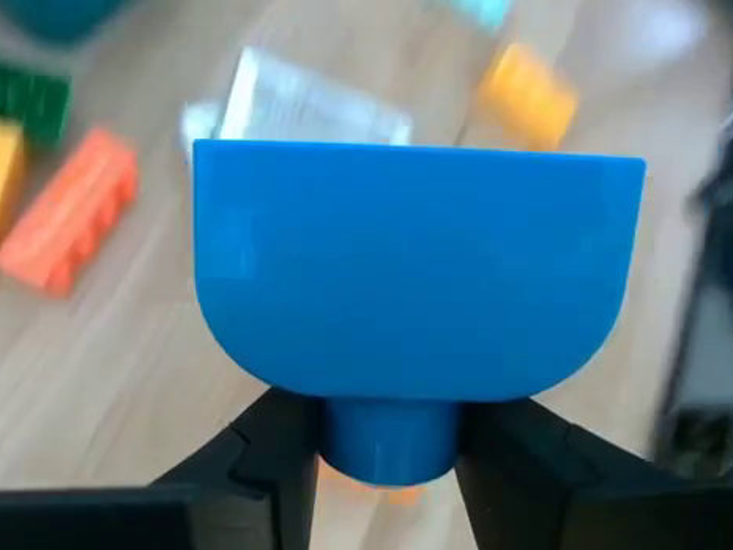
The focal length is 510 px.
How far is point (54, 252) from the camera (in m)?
0.192
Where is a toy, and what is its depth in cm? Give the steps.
Pixel: (51, 243)
Edge pixels: (25, 281), (122, 143)
Size in pixels = √((122 - 25)² + (281 - 143)²) = 169 px
Real size ≈ 6.6 cm
Depth = focal length × real size / size in pixels = 510 × 6.6 / 169 = 19.9 cm
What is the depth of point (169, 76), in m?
0.254
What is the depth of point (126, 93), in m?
0.244
